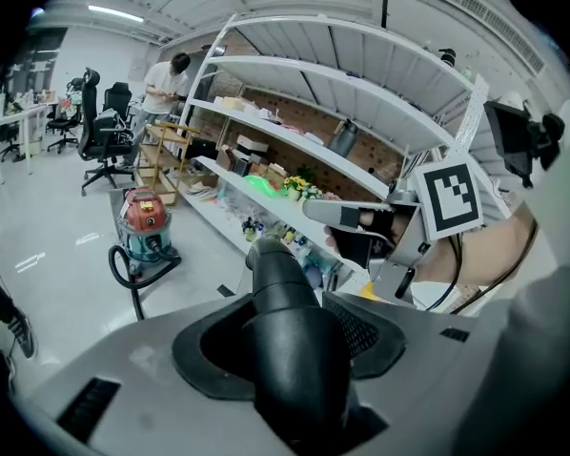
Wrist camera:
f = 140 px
Input: Need depth of point [228, 186] from the camera.
Output: 141.0 cm.
Input: Is the distance from the camera to point [288, 201] greater than the distance to point [276, 140]?
Output: No.
Input: Find the depth of point [290, 138].
Output: 72.1 cm.
Input: i need the depth for point [167, 279]
Output: 75.9 cm.
Input: point [395, 260] further than 4.9 cm from cam
Output: Yes.
